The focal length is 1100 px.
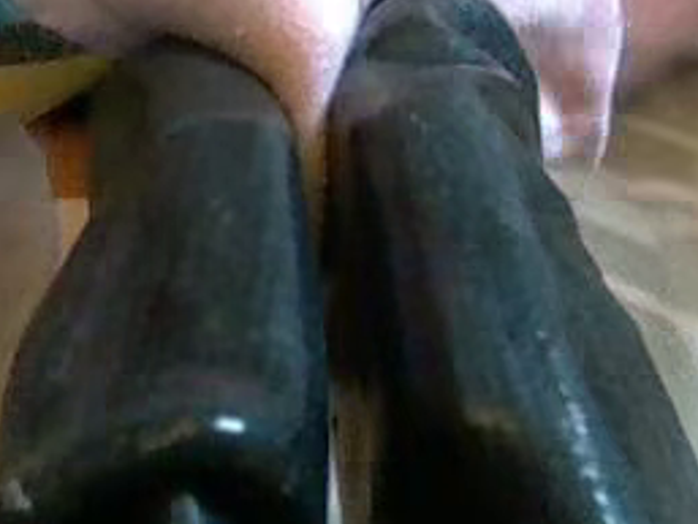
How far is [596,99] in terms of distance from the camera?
13.9 cm

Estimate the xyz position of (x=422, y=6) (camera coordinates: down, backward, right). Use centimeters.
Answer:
(-2.0, -8.4, 0.6)

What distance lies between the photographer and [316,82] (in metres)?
0.074

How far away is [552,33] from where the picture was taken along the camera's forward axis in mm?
117

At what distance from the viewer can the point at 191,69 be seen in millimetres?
72

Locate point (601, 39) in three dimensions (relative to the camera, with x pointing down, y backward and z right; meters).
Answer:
(-0.027, -0.134, 0.031)

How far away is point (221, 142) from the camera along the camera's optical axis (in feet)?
0.216

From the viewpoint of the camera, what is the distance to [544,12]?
114 mm

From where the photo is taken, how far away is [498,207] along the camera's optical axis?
64 millimetres

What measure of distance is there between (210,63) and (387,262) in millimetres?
20

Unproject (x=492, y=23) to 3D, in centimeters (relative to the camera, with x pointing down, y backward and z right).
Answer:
(-1.9, -8.8, 1.2)

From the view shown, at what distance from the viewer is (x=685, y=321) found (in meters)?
0.205

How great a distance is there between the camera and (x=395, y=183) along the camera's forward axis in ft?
0.217
